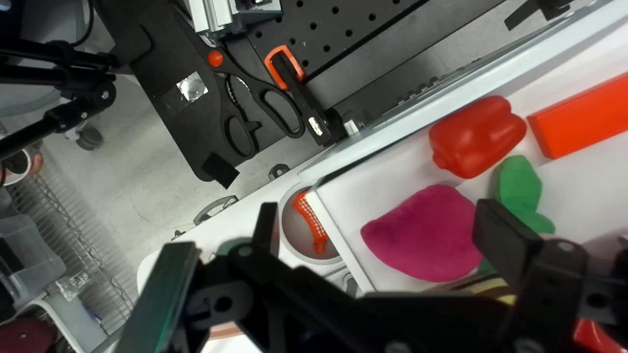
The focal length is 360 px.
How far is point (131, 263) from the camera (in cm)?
133.9
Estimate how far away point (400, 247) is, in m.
0.211
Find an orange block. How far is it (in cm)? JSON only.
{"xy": [585, 119], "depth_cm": 20.6}
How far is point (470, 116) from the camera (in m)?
0.197
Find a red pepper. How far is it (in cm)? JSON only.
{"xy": [478, 133], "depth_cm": 19.5}
